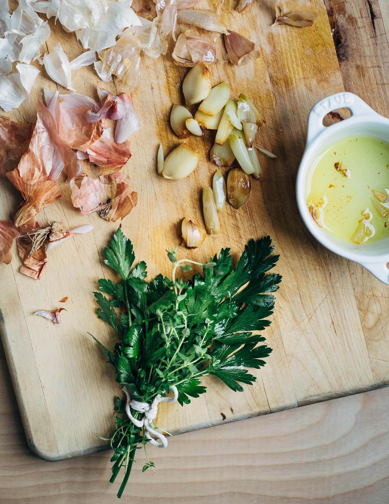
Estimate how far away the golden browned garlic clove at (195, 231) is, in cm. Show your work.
Edges: (190, 219), (190, 248)
True size ≈ 1.9 cm
Size in the image = 248 - 219 = 29 px
Focal length ≈ 660 px
Depth = focal length · true size / size in the image = 660 · 1.9 / 29 = 43.2 cm
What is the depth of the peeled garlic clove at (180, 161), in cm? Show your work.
Edges: (190, 148), (166, 178)
True size ≈ 2.6 cm
Size in the image = √((190 - 166)² + (178 - 148)²) = 38 px
Depth = focal length · true size / size in the image = 660 · 2.6 / 38 = 45.2 cm
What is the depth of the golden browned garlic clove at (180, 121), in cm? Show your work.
Edges: (181, 105), (181, 138)
True size ≈ 2.3 cm
Size in the image = 138 - 105 = 33 px
Depth = focal length · true size / size in the image = 660 · 2.3 / 33 = 46.0 cm
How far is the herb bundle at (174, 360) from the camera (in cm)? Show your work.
Edges: (119, 227), (119, 497)
True size ≈ 17.9 cm
Size in the image = 497 - 227 = 270 px
Depth = focal length · true size / size in the image = 660 · 17.9 / 270 = 43.8 cm
